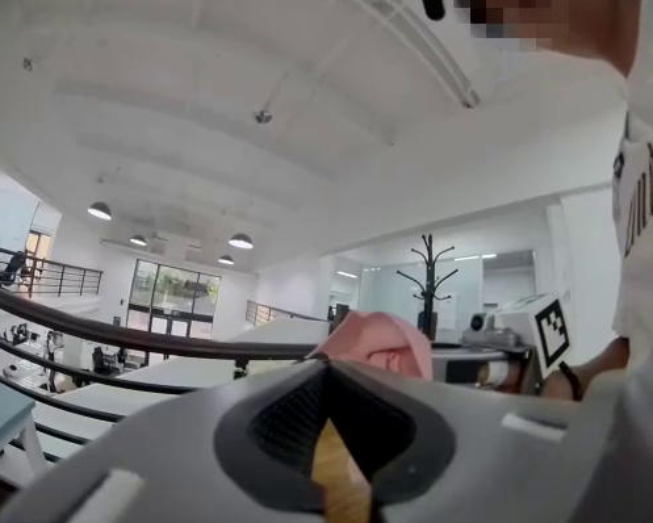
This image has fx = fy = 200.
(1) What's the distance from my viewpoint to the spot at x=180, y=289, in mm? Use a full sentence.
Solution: The spot at x=180, y=289 lies at roughly 6117 mm from the camera.
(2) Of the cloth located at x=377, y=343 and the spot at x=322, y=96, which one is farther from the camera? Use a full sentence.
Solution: For the spot at x=322, y=96 versus the cloth located at x=377, y=343, the deeper object is the spot at x=322, y=96.
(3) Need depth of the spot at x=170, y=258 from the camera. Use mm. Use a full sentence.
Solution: The distance from the camera to the spot at x=170, y=258 is 5846 mm.
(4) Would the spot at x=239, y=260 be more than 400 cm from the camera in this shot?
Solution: yes
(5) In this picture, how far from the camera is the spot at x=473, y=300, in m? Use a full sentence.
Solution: From where the picture was taken, the spot at x=473, y=300 is about 2.914 m away.
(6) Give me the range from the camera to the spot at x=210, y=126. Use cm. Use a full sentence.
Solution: The spot at x=210, y=126 lies at roughly 256.2 cm from the camera.
